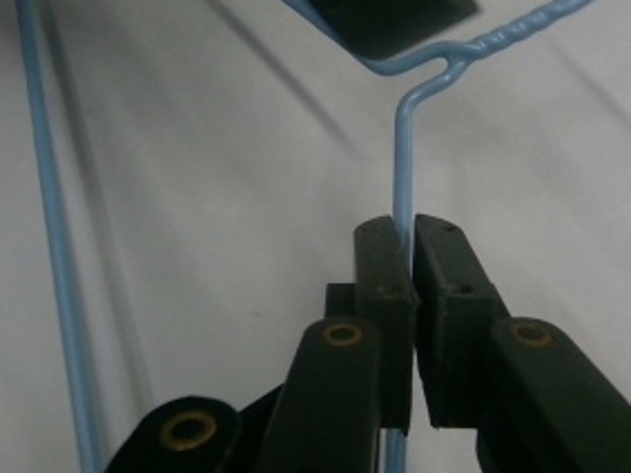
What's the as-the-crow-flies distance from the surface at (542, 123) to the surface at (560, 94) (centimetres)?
1.4
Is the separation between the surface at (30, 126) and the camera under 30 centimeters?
Yes
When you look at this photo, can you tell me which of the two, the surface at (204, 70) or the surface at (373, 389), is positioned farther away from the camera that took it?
surface at (204, 70)
